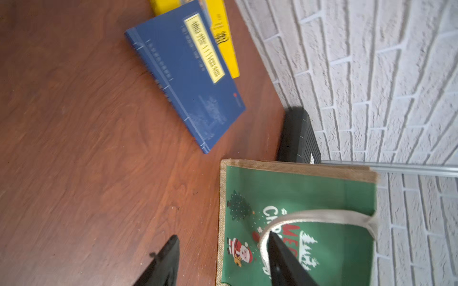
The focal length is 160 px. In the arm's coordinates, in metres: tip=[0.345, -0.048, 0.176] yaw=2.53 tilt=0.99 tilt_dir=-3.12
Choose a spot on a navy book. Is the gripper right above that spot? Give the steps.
Navy book: at (172, 41)
Going straight down, the gripper lands at: (125, 195)
Error right in the picture ≈ 0.041 m
Error up in the picture ≈ 0.187 m
Picture right, in the arm's axes = (cos(yaw), sin(yaw)) = (cos(2.53), sin(2.53)) = (-0.819, 0.574)
Picture up, in the arm's axes = (-sin(yaw), cos(yaw)) = (-0.574, -0.819)
Move = error right * picture right + error up * picture up = 0.041 * (-0.819, 0.574) + 0.187 * (-0.574, -0.819) = (-0.141, -0.130) m
New position = tip + move = (0.345, -0.048) + (-0.141, -0.130) = (0.204, -0.178) m
Distance to move = sqrt((-0.141)^2 + (-0.130)^2) = 0.192 m
Lined up (within 0.02 m)? 0.192 >= 0.02, so no
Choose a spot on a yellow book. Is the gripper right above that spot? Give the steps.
Yellow book: at (220, 34)
Going straight down, the gripper lands at: (125, 195)
Error right in the picture ≈ 0.141 m
Error up in the picture ≈ 0.254 m
Picture right, in the arm's axes = (cos(yaw), sin(yaw)) = (cos(2.53), sin(2.53)) = (-0.819, 0.574)
Picture up, in the arm's axes = (-sin(yaw), cos(yaw)) = (-0.574, -0.819)
Move = error right * picture right + error up * picture up = 0.141 * (-0.819, 0.574) + 0.254 * (-0.574, -0.819) = (-0.261, -0.127) m
New position = tip + move = (0.345, -0.048) + (-0.261, -0.127) = (0.084, -0.175) m
Distance to move = sqrt((-0.261)^2 + (-0.127)^2) = 0.290 m
Lined up (within 0.02 m)? 0.290 >= 0.02, so no
